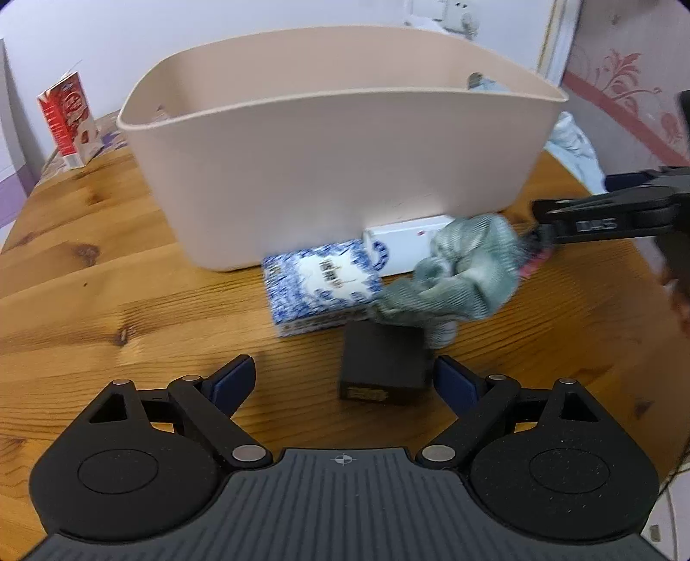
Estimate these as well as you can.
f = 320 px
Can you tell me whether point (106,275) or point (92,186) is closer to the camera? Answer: Point (106,275).
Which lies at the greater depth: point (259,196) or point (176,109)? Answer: Point (176,109).
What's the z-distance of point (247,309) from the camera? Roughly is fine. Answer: 0.19m.
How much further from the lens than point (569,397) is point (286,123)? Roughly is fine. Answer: 0.04m.
